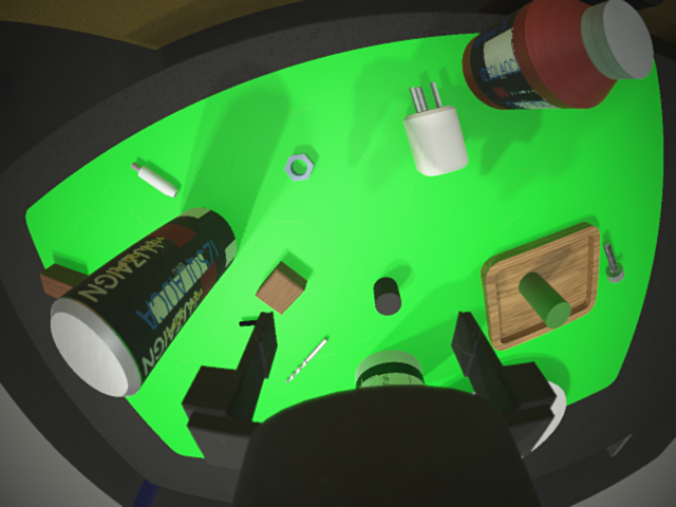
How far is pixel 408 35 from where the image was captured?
0.15 metres

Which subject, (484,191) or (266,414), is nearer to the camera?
(484,191)

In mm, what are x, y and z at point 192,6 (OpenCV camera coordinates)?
(-348, -591, 504)

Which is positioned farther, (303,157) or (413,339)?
(413,339)

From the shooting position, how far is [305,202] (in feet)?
0.66

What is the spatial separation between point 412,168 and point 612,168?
0.585 feet

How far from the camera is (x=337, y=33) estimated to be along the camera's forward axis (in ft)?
0.51

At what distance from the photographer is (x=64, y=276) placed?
221mm

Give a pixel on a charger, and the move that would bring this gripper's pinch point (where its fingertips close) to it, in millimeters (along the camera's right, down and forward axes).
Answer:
(434, 135), offset (39, -95, 22)

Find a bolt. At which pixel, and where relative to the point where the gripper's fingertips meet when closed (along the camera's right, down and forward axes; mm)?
[247, 323], offset (-85, 24, 110)

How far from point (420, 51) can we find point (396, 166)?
0.256ft

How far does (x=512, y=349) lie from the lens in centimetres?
24.5

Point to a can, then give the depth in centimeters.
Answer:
[141,301], 10.7 centimeters

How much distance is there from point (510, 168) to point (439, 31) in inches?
4.08

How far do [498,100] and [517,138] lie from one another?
0.04m

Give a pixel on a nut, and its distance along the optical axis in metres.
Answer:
[293, 172], 0.186 metres

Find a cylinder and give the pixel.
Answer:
(544, 300)

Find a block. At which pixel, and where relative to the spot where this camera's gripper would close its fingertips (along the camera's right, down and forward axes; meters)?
[281,287], offset (-0.051, -0.009, 0.083)

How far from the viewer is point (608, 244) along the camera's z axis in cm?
18.5

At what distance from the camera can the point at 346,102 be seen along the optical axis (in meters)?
0.17

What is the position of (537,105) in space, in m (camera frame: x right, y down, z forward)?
(0.099, -0.074, 0.117)

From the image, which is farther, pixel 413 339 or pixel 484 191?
pixel 413 339

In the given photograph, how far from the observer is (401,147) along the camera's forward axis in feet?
0.60
